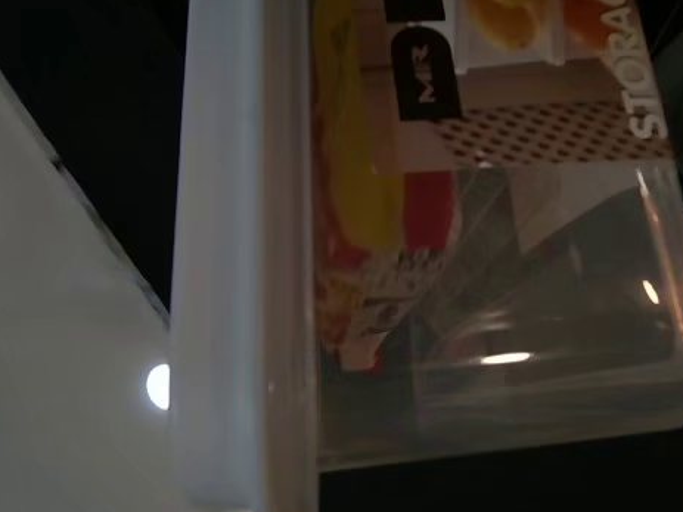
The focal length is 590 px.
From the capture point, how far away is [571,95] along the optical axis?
0.235ft

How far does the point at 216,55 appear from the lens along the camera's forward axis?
0.201ft

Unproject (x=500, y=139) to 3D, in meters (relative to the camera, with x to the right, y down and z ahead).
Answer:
(0.019, -0.014, 0.070)

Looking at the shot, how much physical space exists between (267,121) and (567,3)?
4.3 cm

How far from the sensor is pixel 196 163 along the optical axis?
0.060 m

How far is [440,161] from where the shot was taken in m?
0.069

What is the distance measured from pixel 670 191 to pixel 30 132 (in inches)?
30.39

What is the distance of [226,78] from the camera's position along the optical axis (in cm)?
6.0

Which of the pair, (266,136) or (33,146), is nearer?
(266,136)

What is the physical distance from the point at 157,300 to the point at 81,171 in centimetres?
16.7

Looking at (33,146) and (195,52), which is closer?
(195,52)

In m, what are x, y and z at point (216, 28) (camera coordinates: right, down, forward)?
(-0.013, -0.024, 0.061)

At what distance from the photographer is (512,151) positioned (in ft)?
0.229

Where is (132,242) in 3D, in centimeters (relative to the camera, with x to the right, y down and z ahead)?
(-23.2, -1.5, 65.3)

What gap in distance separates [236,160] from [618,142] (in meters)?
0.047

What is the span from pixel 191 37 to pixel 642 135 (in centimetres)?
5.5

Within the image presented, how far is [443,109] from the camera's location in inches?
2.74

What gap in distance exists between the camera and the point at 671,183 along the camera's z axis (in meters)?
0.072

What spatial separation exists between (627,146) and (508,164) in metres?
0.016

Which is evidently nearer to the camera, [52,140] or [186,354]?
[186,354]

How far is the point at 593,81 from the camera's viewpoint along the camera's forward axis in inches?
2.83
